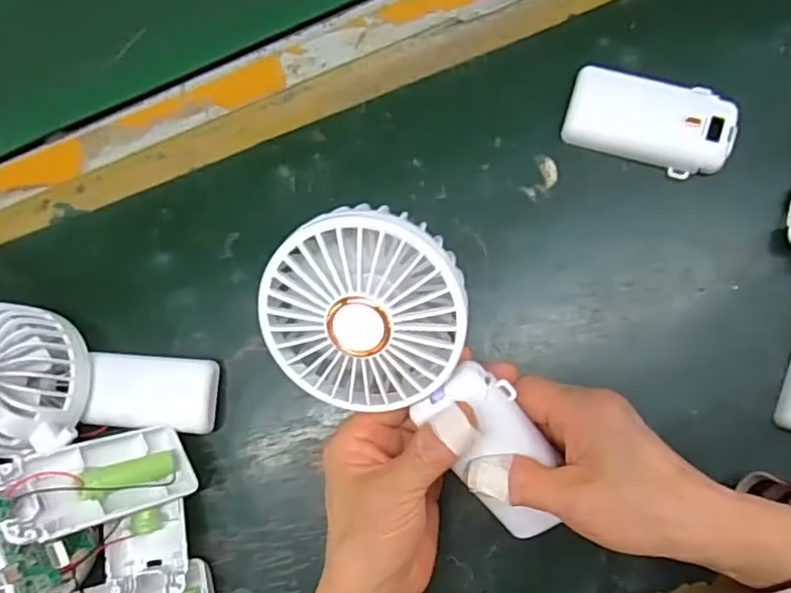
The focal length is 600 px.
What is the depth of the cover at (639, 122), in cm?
34.5
